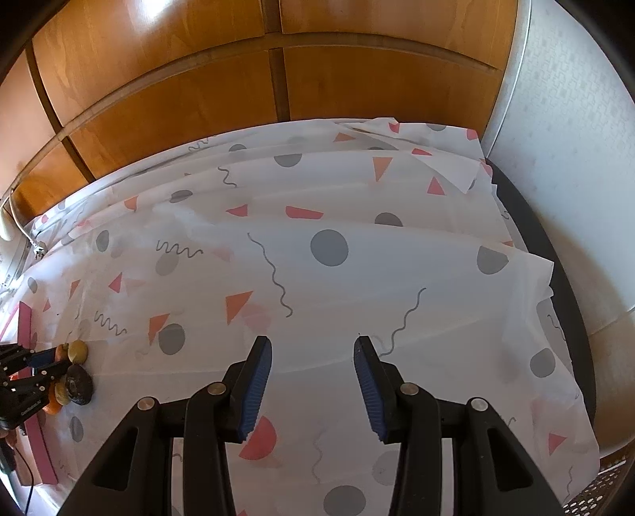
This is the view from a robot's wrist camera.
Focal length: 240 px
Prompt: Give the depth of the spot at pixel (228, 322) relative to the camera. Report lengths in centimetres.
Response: 19.6 centimetres

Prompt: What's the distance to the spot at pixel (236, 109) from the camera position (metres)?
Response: 0.281 metres

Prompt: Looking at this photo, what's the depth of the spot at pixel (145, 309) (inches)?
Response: 8.1 inches

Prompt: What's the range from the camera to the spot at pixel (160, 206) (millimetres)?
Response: 248 millimetres

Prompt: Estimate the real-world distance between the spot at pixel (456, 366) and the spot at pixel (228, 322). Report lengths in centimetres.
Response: 19.6 centimetres

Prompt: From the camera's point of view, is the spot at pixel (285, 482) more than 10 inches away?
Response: No

